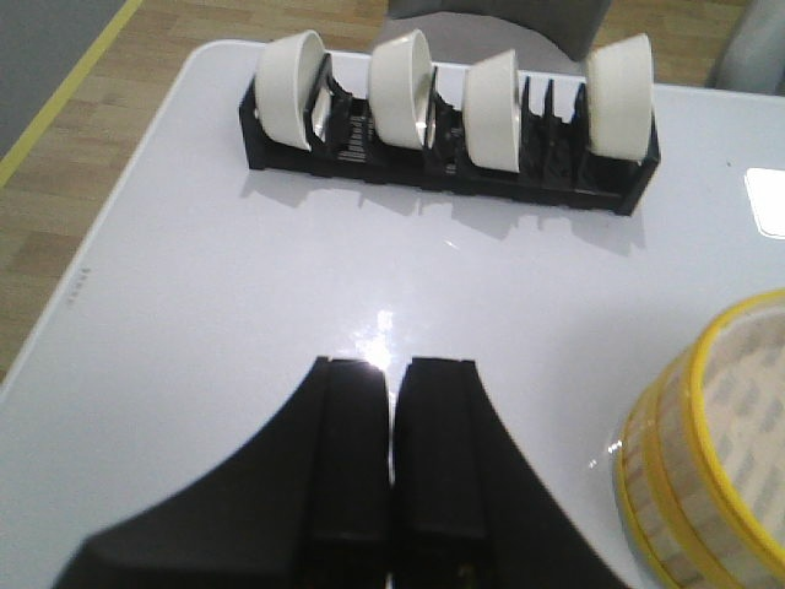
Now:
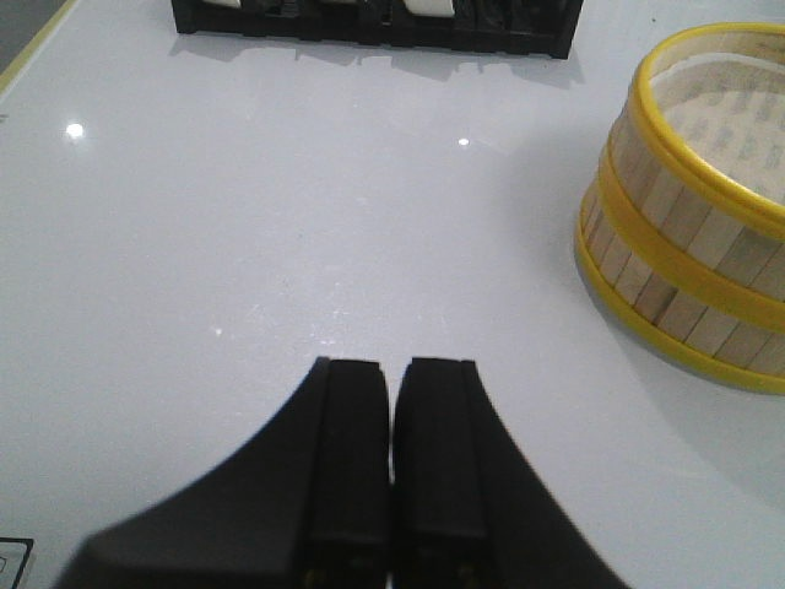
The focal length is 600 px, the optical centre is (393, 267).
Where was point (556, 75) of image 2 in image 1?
[617, 236]
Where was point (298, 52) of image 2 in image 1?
[363, 196]
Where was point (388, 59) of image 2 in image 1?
[449, 207]
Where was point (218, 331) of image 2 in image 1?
hidden
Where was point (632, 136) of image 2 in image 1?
[677, 433]
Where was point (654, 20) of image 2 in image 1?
[726, 162]
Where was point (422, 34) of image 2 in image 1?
[484, 184]
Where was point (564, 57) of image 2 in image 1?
[629, 214]
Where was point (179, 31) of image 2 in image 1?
[250, 167]
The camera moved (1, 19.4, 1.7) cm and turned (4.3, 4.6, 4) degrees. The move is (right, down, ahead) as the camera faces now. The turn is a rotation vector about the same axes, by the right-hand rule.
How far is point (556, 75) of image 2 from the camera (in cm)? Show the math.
Match in image 1: (617, 236)
Lens distortion: small
Corrected for the turn = (617, 236) rotated by (-4.3, -4.6, -4) degrees = (562, 268)
Disparity in y = 268 - 75 = 193 px
Pixels from centre = 268 - 267 = 1 px
Depth = (focal length · move down - pixels from centre · move ahead) / disparity = (600 · 19.4 - 1 · 1.7) / 193 = (11640 - 1.7) / 193 = 11638.3 / 193 = 60.3 cm
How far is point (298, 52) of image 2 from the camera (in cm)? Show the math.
Match in image 1: (363, 196)
Lens distortion: small
Corrected for the turn = (363, 196) rotated by (-4.3, -4.6, -4) degrees = (311, 245)
Disparity in y = 245 - 52 = 193 px
Pixels from centre = 245 - 267 = -22 px
Depth = (focal length · move down - pixels from centre · move ahead) / disparity = (600 · 19.4 - (-22) · 1.7) / 193 = (11640 - (-37.4)) / 193 = 11677.4 / 193 = 60.5 cm
